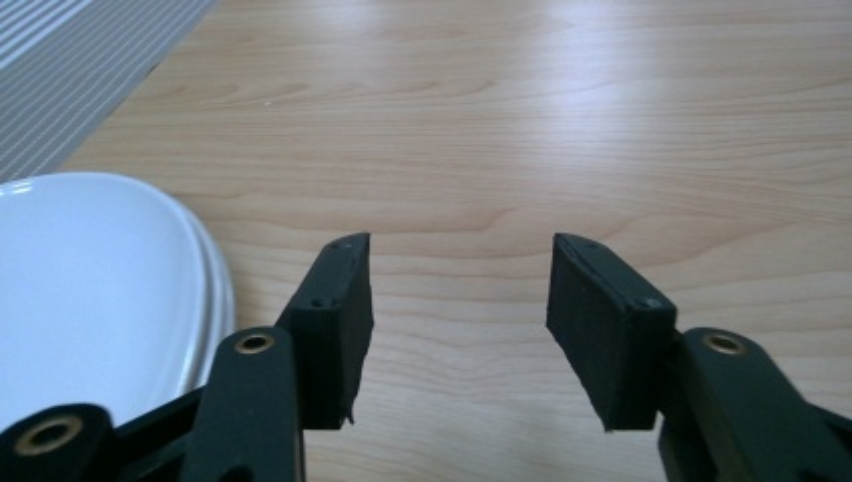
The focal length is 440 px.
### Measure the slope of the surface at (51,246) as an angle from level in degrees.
20 deg

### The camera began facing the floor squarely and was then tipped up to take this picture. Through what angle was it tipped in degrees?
38 deg

